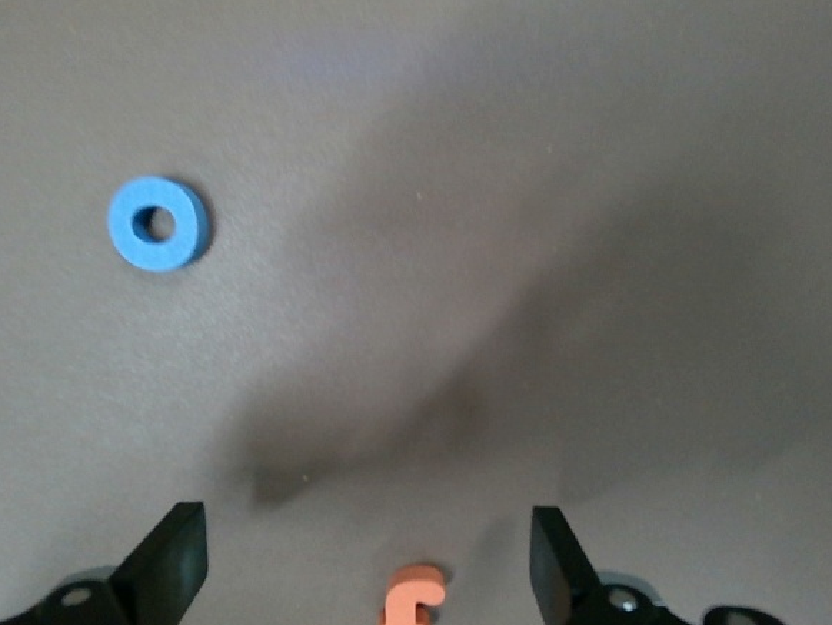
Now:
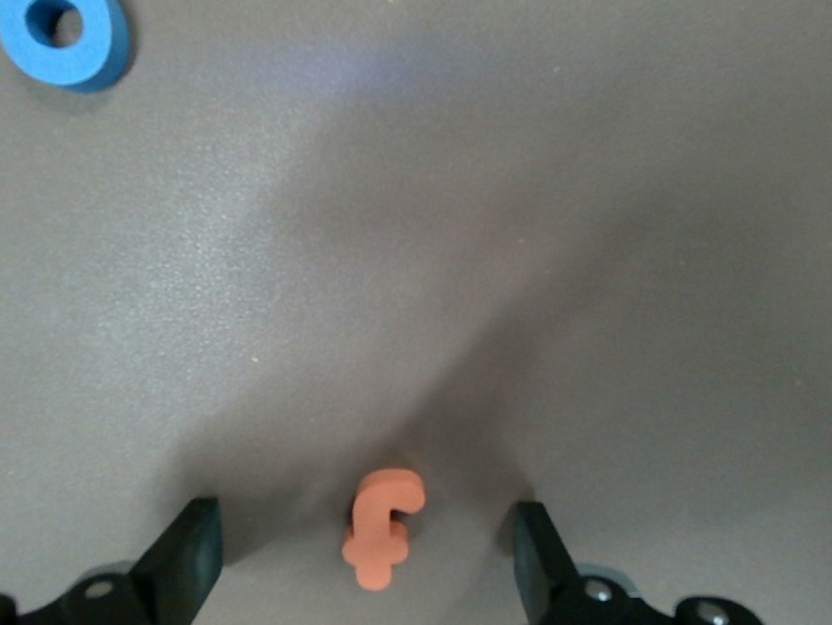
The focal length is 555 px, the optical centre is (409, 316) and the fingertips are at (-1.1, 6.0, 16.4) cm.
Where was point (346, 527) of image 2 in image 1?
[378, 616]
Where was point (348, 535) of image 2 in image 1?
[380, 623]
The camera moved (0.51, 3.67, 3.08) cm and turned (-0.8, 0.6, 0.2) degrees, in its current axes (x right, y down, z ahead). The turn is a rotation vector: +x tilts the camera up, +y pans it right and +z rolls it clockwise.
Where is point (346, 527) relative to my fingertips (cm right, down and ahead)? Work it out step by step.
Match in image 1: (378, 616)
Lens distortion: small
With the camera's turn undone = (378, 616) rotated by (0.8, -0.6, -0.2) degrees = (373, 606)
Shift in y = 606 − 527 = 79 px
Pixels from centre = 606 − 316 = 290 px
Depth = (focal length × move down − pixels from centre × move ahead) / shift = (555 × 3.67 − 290 × 3.08) / 79 = (2036.85 − 893.2) / 79 = 1143.65 / 79 = 14.5 cm
Right of the camera = (x − centre x) × depth / focal length = (346 − 409) × 14.5 / 555 = -1.6 cm
Down from the camera = (y − centre y) × depth / focal length = (527 − 316) × 14.5 / 555 = 5.5 cm
From the fingertips = (right, down, depth) − fingertips = (-1.6, 5.5, 14.5) − (-1.1, 6.0, 16.4) = (-0.5, -0.5, -1.9) cm
Would closing now pinch that exact spot? yes
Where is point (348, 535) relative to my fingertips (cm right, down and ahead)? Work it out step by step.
Match in image 1: (380, 623)
Lens distortion: small
With the camera's turn undone = (380, 623) rotated by (0.8, -0.6, -0.2) degrees = (375, 613)
Shift in y = 613 − 535 = 78 px
Pixels from centre = 613 − 316 = 297 px
Depth = (focal length × move down − pixels from centre × move ahead) / shift = (555 × 3.67 − 297 × 3.08) / 78 = (2036.85 − 914.76) / 78 = 1122.09 / 78 = 14.4 cm
Right of the camera = (x − centre x) × depth / focal length = (348 − 409) × 14.4 / 555 = -1.6 cm
Down from the camera = (y − centre y) × depth / focal length = (535 − 316) × 14.4 / 555 = 5.7 cm
From the fingertips = (right, down, depth) − fingertips = (-1.6, 5.7, 14.4) − (-1.1, 6.0, 16.4) = (-0.5, -0.3, -2.0) cm
Would closing now pinch that exact spot? yes
